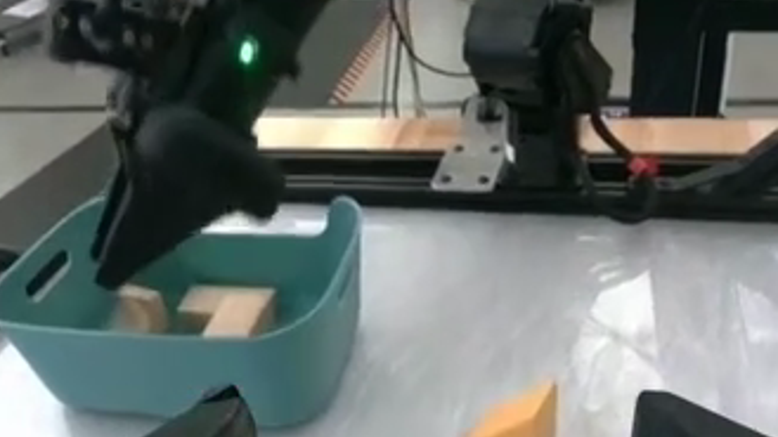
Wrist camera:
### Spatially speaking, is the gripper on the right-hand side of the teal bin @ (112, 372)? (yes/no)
Yes.

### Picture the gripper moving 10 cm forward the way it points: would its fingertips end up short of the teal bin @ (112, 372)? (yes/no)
Yes.

